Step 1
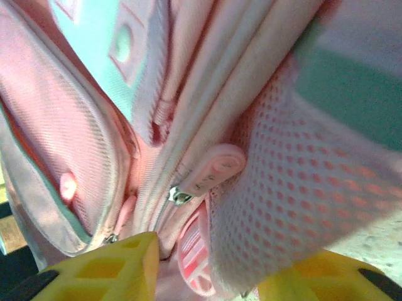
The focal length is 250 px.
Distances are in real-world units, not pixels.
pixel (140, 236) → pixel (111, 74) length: 7.1cm
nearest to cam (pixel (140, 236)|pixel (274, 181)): pixel (274, 181)
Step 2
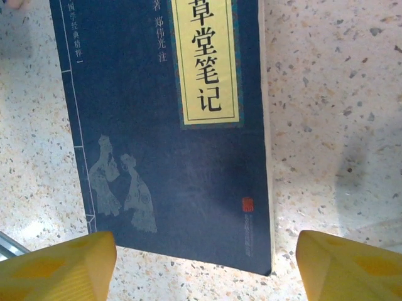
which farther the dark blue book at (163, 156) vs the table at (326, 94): the dark blue book
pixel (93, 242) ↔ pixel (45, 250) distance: 1.4cm
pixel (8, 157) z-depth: 20.7cm
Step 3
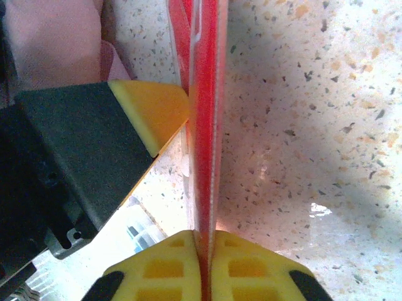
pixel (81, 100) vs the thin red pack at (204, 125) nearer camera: the thin red pack at (204, 125)
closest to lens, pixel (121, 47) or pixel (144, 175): pixel (144, 175)
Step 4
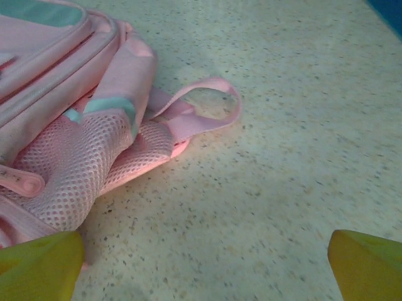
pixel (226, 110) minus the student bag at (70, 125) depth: 5.7cm
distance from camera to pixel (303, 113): 22.8cm
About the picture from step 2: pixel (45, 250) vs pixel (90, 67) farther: pixel (90, 67)
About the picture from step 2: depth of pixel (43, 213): 20.4cm
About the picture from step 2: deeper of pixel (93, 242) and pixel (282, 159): pixel (282, 159)
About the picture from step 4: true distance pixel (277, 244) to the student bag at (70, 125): 16.9cm
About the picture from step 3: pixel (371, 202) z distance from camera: 8.9cm
